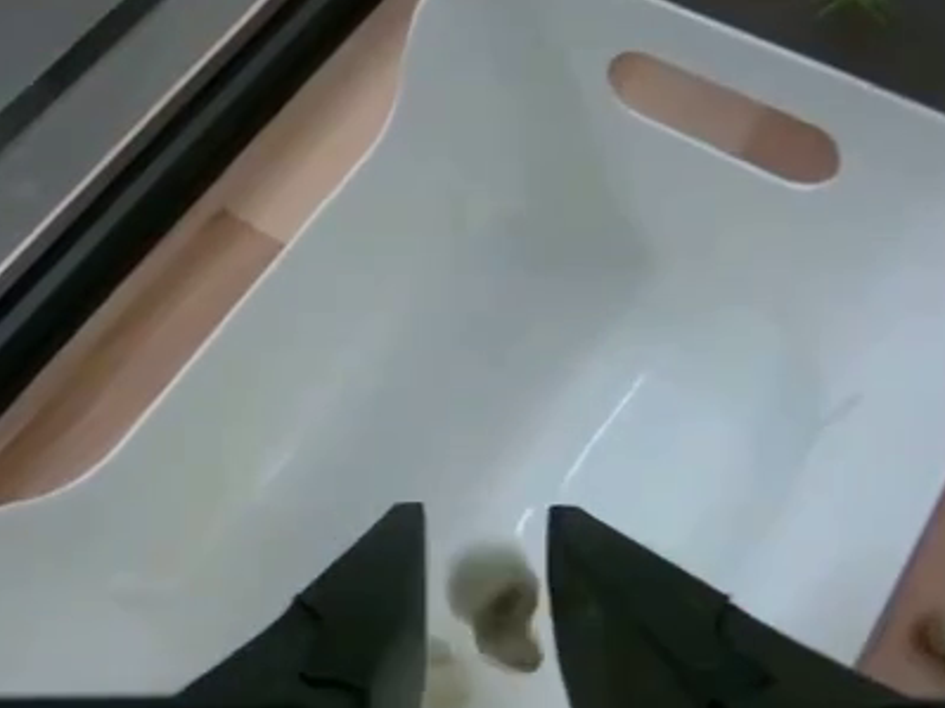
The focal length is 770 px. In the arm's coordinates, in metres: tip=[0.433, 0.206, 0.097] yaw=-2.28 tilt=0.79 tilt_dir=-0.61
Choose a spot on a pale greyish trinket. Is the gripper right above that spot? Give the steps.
Pale greyish trinket: at (489, 604)
Where the gripper would land: (495, 634)
Gap right in the picture ~ -0.002 m
Gap up in the picture ~ 0.007 m
Picture right, in the arm's axes = (cos(yaw), sin(yaw)) = (cos(-2.28), sin(-2.28)) = (-0.651, -0.759)
Picture up, in the arm's axes = (-sin(yaw), cos(yaw)) = (0.759, -0.651)
Move = gap right * picture right + gap up * picture up = -0.002 * (-0.651, -0.759) + 0.007 * (0.759, -0.651) = (0.007, -0.003) m
New position = tip + move = (0.433, 0.206) + (0.007, -0.003) = (0.440, 0.203) m
Length of the move = sqrt(0.007**2 + (-0.003)**2) = 0.008 m
Lined up (within 0.02 m)? 0.008 < 0.02, so yes
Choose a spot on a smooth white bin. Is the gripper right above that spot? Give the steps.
Smooth white bin: at (247, 398)
Where the gripper would land: (495, 634)
Gap right in the picture ~ -0.059 m
Gap up in the picture ~ 0.052 m
Picture right, in the arm's axes = (cos(yaw), sin(yaw)) = (cos(-2.28), sin(-2.28)) = (-0.651, -0.759)
Picture up, in the arm's axes = (-sin(yaw), cos(yaw)) = (0.759, -0.651)
Move = gap right * picture right + gap up * picture up = -0.059 * (-0.651, -0.759) + 0.052 * (0.759, -0.651) = (0.078, 0.011) m
New position = tip + move = (0.433, 0.206) + (0.078, 0.011) = (0.511, 0.217) m
Length of the move = sqrt(0.078**2 + 0.011**2) = 0.079 m
Lined up (within 0.02 m)? 0.079 >= 0.02, so no
